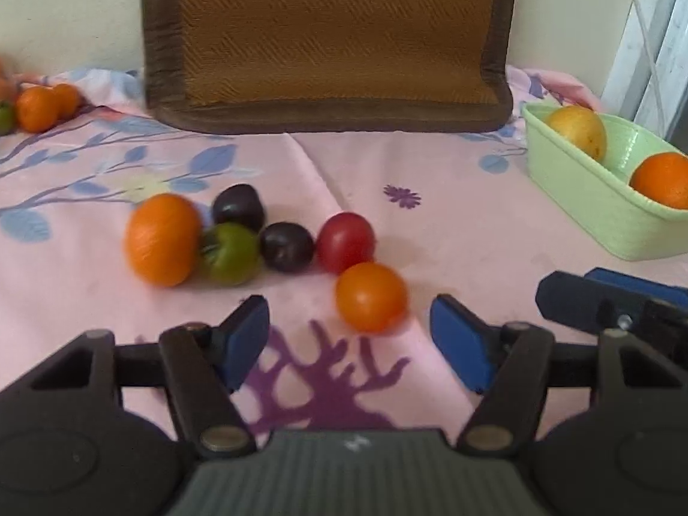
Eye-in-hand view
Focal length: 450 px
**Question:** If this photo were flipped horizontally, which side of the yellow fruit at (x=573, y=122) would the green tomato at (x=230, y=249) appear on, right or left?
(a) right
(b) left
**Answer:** (a) right

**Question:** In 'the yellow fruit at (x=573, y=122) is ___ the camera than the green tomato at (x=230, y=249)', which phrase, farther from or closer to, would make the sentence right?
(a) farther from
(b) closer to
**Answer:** (a) farther from

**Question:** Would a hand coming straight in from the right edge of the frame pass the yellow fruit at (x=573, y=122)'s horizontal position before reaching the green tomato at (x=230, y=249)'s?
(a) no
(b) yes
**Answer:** (b) yes

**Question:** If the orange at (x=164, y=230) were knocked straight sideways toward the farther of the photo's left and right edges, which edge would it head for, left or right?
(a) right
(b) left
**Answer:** (a) right

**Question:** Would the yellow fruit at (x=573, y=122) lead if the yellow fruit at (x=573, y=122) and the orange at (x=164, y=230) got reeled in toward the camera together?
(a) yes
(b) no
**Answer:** (b) no

